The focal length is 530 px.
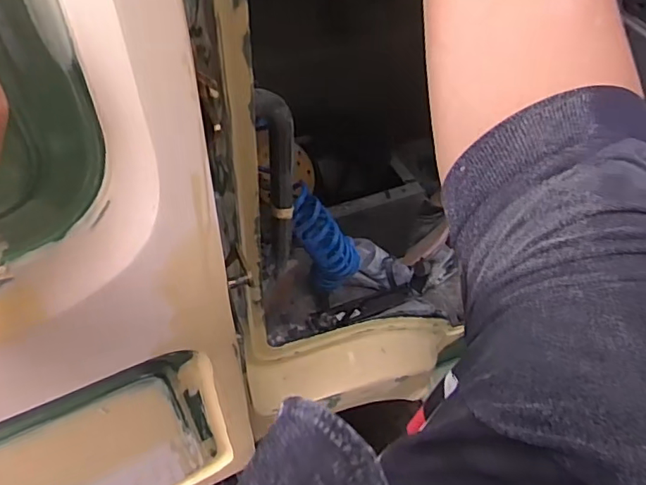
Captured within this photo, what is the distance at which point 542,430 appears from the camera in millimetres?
185

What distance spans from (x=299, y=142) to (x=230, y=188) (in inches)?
26.25

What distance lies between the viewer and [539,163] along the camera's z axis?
203 mm

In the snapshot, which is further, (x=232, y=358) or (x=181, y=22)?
(x=232, y=358)

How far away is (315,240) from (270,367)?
0.650 ft

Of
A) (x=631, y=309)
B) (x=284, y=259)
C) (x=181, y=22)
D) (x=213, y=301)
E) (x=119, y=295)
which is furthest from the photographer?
(x=284, y=259)

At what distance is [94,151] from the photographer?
0.30 meters

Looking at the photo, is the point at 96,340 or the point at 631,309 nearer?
the point at 631,309

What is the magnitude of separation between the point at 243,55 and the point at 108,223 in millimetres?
155

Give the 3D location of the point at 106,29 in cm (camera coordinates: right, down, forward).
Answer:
(-9.8, -9.7, 24.2)

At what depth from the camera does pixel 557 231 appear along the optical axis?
0.661 feet

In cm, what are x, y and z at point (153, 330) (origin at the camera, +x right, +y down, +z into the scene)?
(-12.6, 6.6, 39.8)

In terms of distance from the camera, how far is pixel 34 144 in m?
0.28

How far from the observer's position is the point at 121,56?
0.25m

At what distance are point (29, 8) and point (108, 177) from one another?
0.10m

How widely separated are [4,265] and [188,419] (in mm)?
304

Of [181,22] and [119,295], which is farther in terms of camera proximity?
[119,295]

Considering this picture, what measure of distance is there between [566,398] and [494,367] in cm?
3.2

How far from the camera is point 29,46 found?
25.0cm

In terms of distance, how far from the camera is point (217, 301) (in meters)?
0.41

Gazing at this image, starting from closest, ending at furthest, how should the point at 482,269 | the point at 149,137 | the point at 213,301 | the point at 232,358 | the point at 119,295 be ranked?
the point at 482,269 → the point at 149,137 → the point at 119,295 → the point at 213,301 → the point at 232,358

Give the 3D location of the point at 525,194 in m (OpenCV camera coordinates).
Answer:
(0.078, -0.018, 0.206)

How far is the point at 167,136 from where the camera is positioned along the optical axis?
29.2cm
